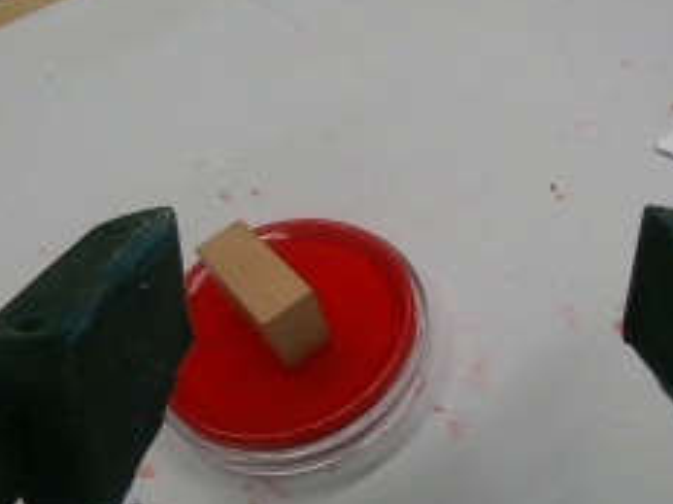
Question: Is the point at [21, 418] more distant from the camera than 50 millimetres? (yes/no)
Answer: Yes.

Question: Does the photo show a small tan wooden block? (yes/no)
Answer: Yes.

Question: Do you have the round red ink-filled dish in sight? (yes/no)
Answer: Yes.

